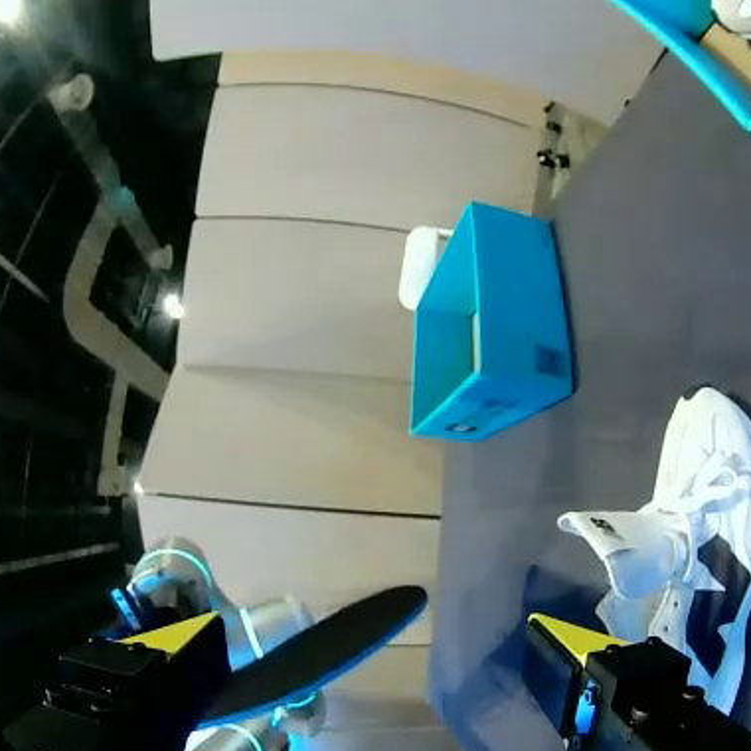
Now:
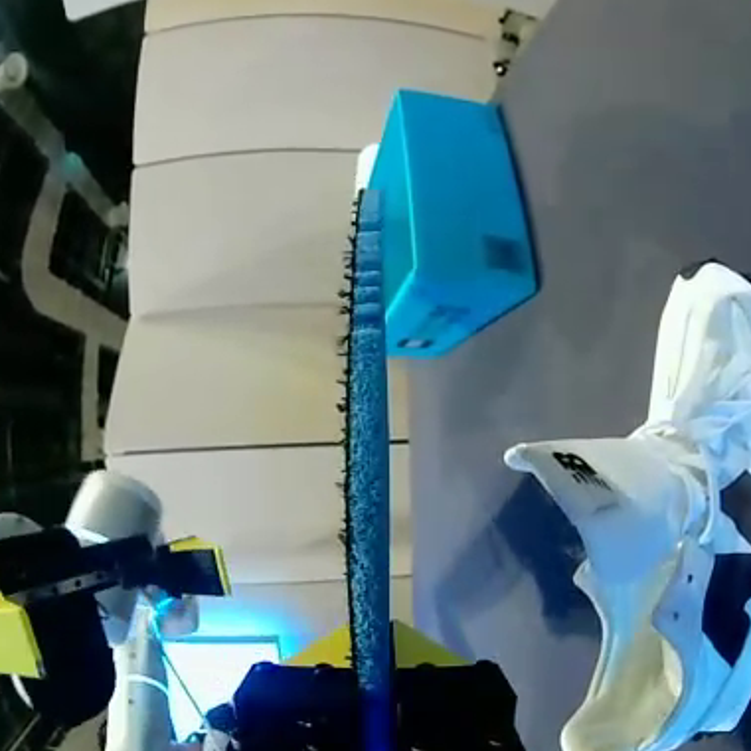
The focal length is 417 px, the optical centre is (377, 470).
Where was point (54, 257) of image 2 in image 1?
[95, 288]
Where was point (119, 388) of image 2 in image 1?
[159, 431]
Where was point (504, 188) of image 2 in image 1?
[553, 303]
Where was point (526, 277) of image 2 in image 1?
[565, 382]
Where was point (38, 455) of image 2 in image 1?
[58, 479]
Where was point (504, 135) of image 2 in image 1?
[555, 250]
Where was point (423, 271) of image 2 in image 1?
[485, 370]
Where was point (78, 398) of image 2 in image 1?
[100, 432]
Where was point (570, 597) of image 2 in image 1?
hidden
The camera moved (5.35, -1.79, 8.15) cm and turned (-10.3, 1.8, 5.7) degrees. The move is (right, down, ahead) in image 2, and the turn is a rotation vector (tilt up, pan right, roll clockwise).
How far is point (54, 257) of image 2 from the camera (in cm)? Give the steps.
Same point in image 1: (95, 288)
Lens distortion: too large to triangulate
Estimated depth: about 358.1 cm
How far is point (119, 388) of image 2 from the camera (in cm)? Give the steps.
Same point in image 1: (159, 431)
Lens distortion: too large to triangulate
Estimated depth: about 159.0 cm
